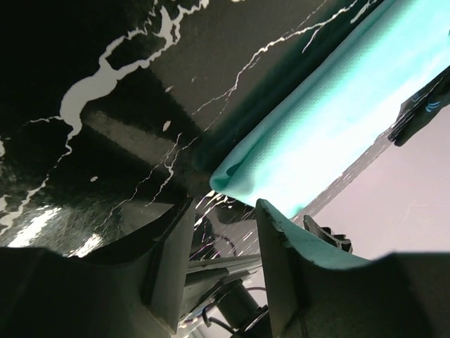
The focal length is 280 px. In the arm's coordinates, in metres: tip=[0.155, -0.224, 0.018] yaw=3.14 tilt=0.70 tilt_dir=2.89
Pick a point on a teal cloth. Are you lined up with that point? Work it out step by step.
Teal cloth: at (324, 126)
Spot straight below the gripper: (206, 188)
Error right in the image ≈ 0.076 m
Error up in the image ≈ 0.014 m
Image right, in the arm's axes = (cos(yaw), sin(yaw)) = (cos(3.14), sin(3.14)) = (-1.000, 0.002)
Image up, in the arm's axes = (-sin(yaw), cos(yaw)) = (-0.002, -1.000)
Move = error right × image right + error up × image up = 0.076 × (-1.000, 0.002) + 0.014 × (-0.002, -1.000) = (-0.076, -0.014) m
Target = tip + move = (0.155, -0.224) + (-0.076, -0.014) = (0.079, -0.238) m
Distance to move = √((-0.076)² + (-0.014)²) = 0.077 m
Lined up (within 0.02 m)? 0.077 ≥ 0.02, so no
